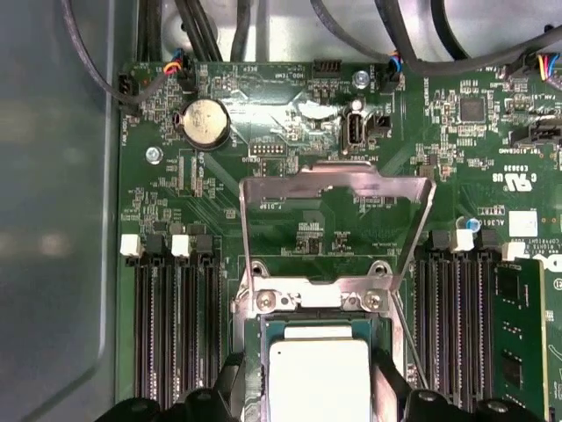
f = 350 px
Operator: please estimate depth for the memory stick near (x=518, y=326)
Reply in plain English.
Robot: From the viewpoint of this photo, the memory stick near (x=518, y=326) is 13.5 centimetres away.
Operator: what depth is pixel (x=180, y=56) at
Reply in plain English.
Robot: Relative to the camera, pixel (x=180, y=56) sits at a depth of 14.2 centimetres.
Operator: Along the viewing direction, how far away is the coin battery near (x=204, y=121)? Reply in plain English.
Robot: The estimated depth of the coin battery near (x=204, y=121) from the camera is 15.4 centimetres.
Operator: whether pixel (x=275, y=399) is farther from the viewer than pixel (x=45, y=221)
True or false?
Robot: True.
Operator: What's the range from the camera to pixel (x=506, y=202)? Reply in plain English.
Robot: Seen from the camera, pixel (x=506, y=202) lies at a depth of 15.9 centimetres.
